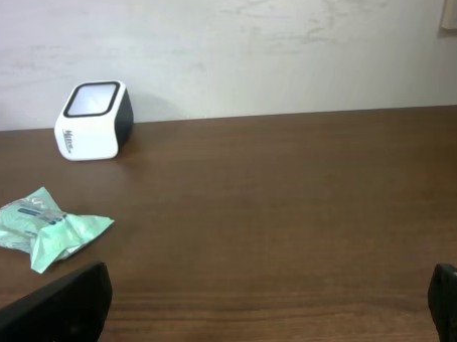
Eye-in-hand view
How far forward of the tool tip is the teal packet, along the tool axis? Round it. Approximately 19 centimetres.
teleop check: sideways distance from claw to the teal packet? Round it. 24 centimetres left, approximately.
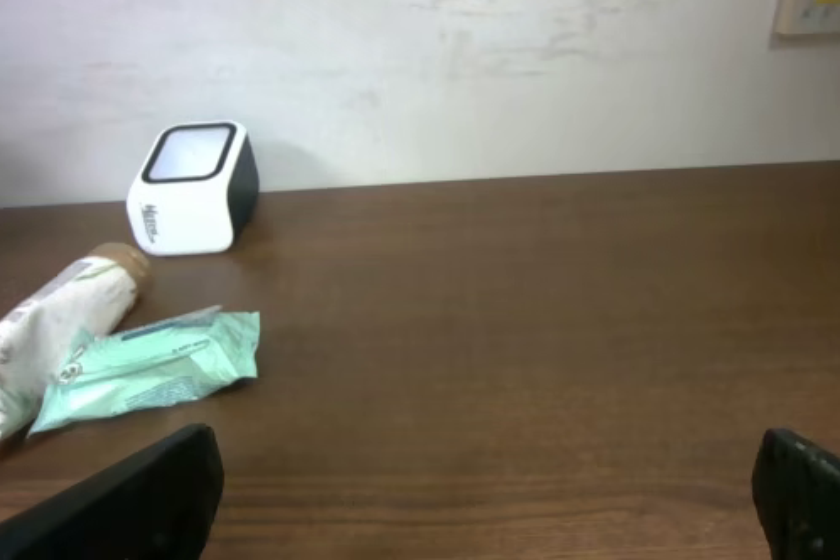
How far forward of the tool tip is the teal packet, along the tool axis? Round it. Approximately 20 centimetres.
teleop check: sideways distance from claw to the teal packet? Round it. 20 centimetres left, approximately.
